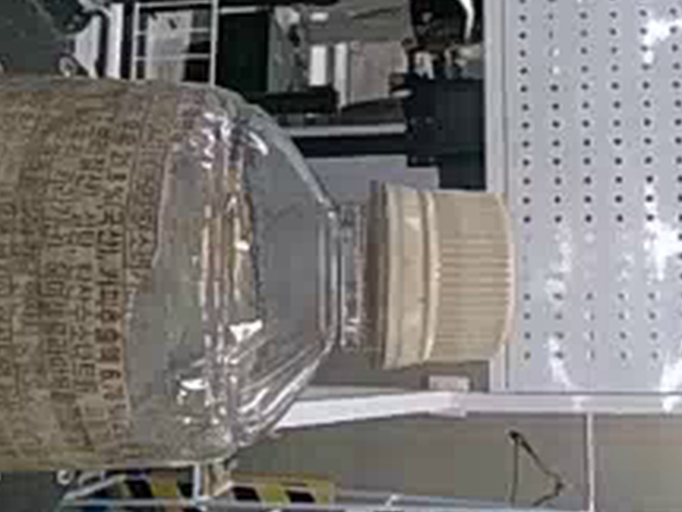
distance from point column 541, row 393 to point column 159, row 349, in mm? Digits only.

456

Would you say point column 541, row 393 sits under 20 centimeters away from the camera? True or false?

false

